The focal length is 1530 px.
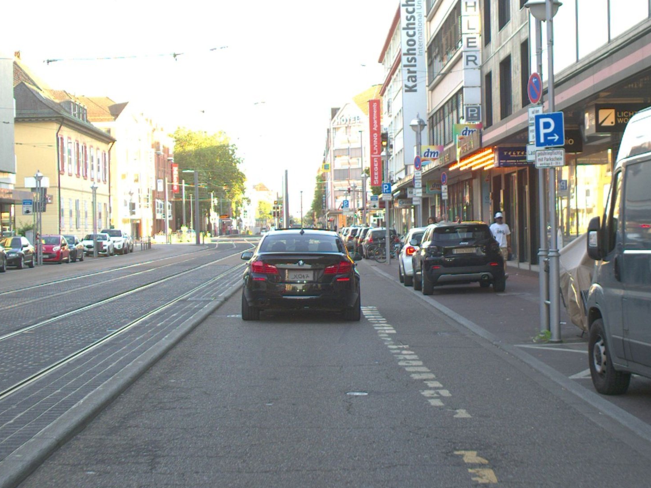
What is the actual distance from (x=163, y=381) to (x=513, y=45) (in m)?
35.5

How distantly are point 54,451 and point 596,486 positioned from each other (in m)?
3.48

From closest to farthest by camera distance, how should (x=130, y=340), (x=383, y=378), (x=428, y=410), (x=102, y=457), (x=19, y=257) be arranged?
(x=102, y=457) < (x=428, y=410) < (x=383, y=378) < (x=130, y=340) < (x=19, y=257)

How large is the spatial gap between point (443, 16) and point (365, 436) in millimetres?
69652

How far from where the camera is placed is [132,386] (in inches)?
539

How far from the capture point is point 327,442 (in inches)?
420

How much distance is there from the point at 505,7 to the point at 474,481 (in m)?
45.7

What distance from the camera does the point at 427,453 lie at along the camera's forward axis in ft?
33.2

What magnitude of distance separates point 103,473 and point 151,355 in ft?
24.1

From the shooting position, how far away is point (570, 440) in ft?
35.8

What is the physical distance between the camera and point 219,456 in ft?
33.0

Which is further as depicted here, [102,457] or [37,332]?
[37,332]

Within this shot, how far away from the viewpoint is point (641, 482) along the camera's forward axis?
915 centimetres

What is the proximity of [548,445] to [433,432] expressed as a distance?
1030 millimetres

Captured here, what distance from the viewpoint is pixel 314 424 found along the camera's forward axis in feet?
37.8

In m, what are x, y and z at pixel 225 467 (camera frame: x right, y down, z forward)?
(-0.63, 1.41, 9.74)

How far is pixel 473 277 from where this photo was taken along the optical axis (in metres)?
32.8

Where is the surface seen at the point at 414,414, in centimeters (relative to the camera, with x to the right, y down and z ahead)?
(71, 136, 1221)

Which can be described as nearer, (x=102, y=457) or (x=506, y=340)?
(x=102, y=457)

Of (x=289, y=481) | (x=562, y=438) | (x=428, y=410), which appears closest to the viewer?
(x=289, y=481)

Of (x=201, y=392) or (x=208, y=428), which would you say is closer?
(x=208, y=428)

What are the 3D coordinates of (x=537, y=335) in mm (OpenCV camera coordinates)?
(2818, 1213, 20378)

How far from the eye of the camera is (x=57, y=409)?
1200 cm
